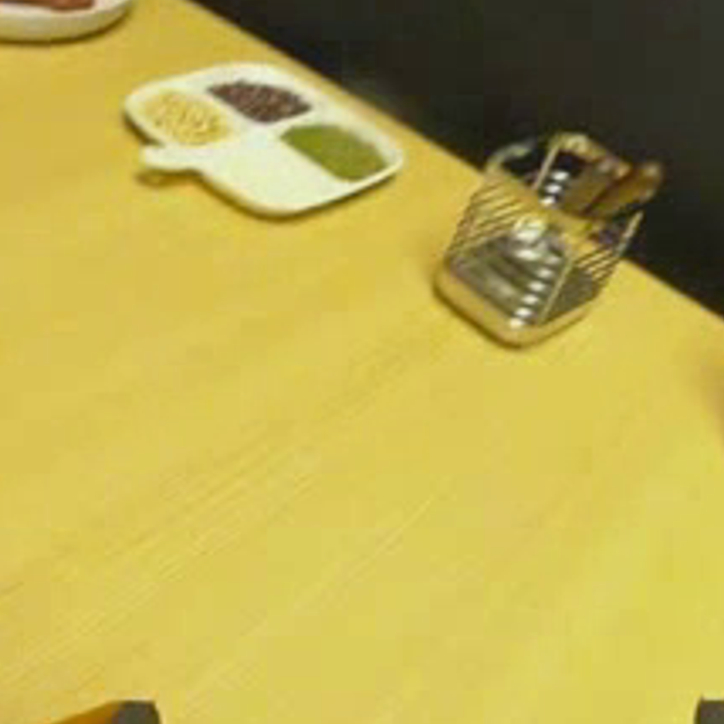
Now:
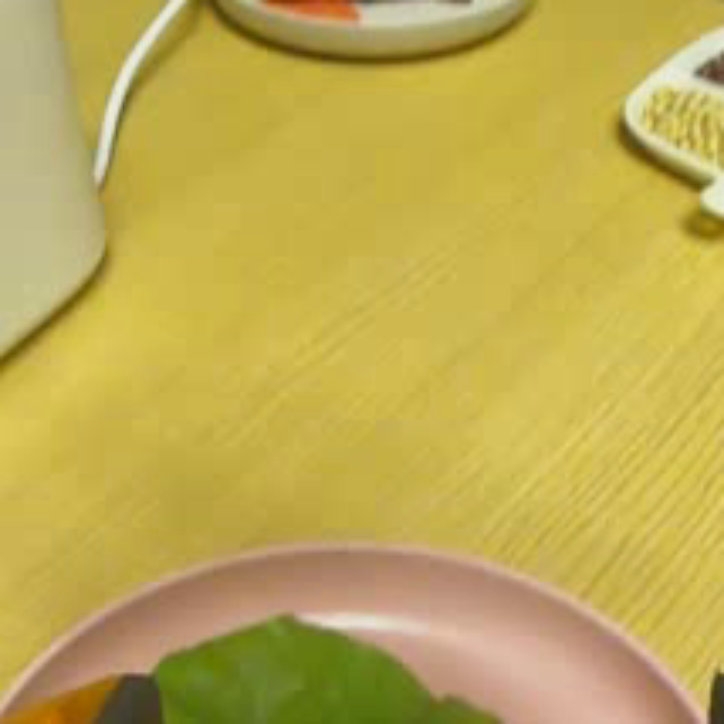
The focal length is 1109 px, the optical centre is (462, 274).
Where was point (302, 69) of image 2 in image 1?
out of view
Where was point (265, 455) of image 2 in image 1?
out of view
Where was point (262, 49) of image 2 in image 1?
out of view
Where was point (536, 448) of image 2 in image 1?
out of view
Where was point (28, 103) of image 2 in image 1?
out of view
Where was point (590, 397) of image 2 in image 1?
out of view
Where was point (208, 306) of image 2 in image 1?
out of view
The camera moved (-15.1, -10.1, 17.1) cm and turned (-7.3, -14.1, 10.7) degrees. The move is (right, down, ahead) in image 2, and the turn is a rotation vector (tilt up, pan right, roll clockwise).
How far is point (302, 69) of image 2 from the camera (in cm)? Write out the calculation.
Same point in image 1: out of view, so can't triangulate
Depth by eye: about 55.4 cm
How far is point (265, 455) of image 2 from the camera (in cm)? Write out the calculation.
Same point in image 1: out of view, so can't triangulate
Depth by eye: about 36.2 cm
